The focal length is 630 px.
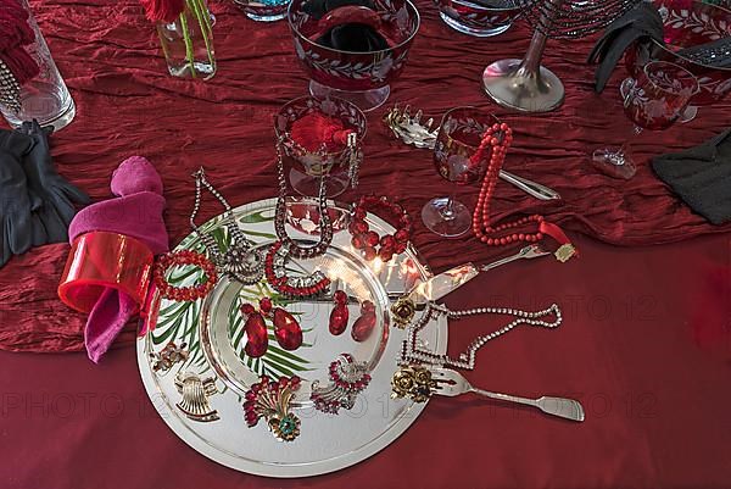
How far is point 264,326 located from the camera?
62 cm

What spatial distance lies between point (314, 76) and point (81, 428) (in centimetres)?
48

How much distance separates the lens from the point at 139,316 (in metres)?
0.61

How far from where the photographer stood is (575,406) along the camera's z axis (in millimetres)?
596

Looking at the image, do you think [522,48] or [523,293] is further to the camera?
[522,48]

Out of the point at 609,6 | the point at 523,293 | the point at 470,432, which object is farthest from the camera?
the point at 609,6

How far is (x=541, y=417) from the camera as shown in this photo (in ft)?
1.94

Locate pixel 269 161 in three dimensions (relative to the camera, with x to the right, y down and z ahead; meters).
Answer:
(-0.12, -0.10, 0.76)

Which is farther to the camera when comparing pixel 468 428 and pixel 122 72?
pixel 122 72

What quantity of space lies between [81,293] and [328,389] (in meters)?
0.25

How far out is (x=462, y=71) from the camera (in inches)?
35.0

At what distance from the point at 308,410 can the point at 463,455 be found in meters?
0.14

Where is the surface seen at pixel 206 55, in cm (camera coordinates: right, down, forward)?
(-21, -25, 84)

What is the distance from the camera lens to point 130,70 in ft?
2.74

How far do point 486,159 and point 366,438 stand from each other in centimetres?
32

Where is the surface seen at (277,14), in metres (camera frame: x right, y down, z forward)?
(-0.13, -0.34, 0.93)

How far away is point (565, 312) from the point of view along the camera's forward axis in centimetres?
67

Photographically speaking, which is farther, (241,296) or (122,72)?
(122,72)

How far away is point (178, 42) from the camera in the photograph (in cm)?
83

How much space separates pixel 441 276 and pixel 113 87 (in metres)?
0.50

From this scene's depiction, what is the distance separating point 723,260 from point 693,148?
17 cm

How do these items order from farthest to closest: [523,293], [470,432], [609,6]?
[609,6] → [523,293] → [470,432]

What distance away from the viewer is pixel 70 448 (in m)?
0.54
